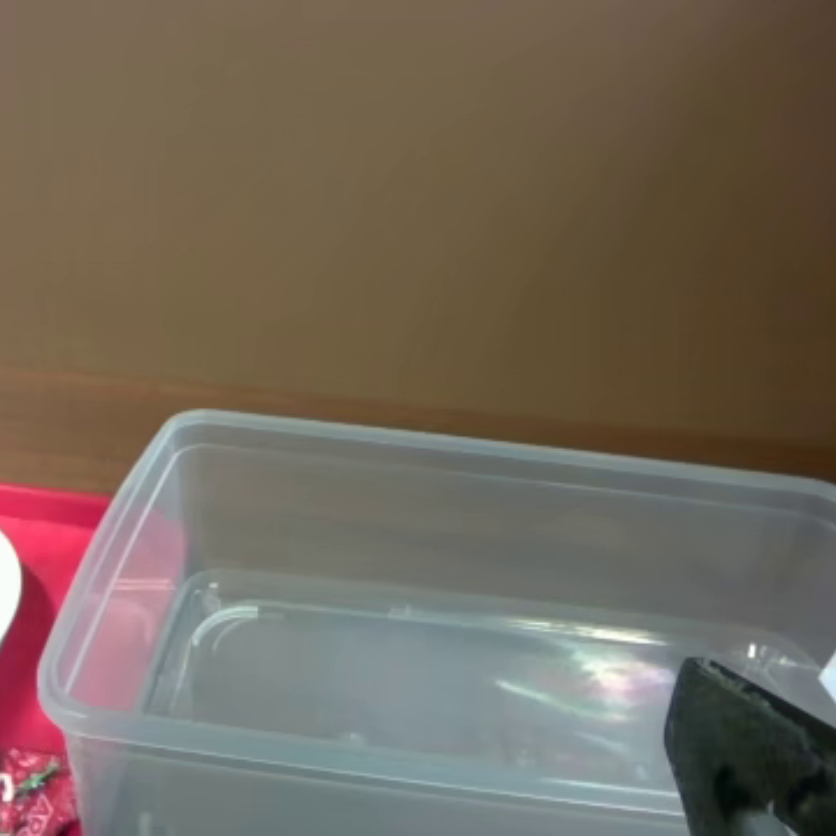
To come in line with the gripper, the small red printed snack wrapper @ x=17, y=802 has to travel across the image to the right.
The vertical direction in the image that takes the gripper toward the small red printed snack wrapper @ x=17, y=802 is down.
